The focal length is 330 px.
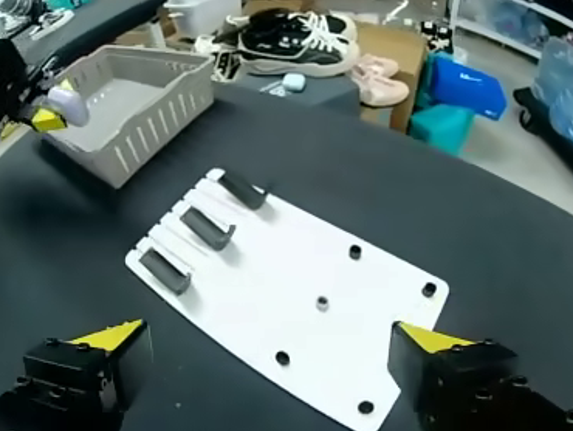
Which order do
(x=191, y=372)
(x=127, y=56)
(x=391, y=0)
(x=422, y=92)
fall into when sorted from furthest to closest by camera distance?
(x=391, y=0) → (x=422, y=92) → (x=127, y=56) → (x=191, y=372)

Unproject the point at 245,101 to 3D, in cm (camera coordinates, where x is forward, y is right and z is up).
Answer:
(49.7, -6.5, 18.2)

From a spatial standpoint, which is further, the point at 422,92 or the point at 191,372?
the point at 422,92

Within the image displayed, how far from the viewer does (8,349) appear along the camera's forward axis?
260 millimetres

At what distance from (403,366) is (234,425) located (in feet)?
0.676

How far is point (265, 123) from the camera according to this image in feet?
1.499

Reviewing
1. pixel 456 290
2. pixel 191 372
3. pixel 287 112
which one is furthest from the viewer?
pixel 287 112

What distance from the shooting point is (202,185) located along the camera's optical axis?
0.379 meters

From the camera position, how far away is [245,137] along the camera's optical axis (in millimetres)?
440

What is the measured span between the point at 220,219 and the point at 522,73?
282.2cm

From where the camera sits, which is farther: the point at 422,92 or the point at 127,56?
the point at 422,92

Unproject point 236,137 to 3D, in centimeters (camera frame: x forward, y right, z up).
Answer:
(44.2, -7.0, 10.9)

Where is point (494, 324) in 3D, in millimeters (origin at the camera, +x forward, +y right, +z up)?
(259, 204, -107)

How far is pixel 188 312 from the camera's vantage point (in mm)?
286

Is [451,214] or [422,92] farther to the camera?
[422,92]

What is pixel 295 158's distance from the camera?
0.407 meters

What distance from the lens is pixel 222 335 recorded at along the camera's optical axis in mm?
272

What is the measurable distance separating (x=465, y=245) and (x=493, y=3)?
9.846 feet

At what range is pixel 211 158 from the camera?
418 millimetres

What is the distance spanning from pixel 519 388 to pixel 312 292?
0.797 ft

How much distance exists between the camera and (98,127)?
0.501 meters

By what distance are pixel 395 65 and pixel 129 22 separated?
42.87 inches

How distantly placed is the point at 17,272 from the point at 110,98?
15.43 inches
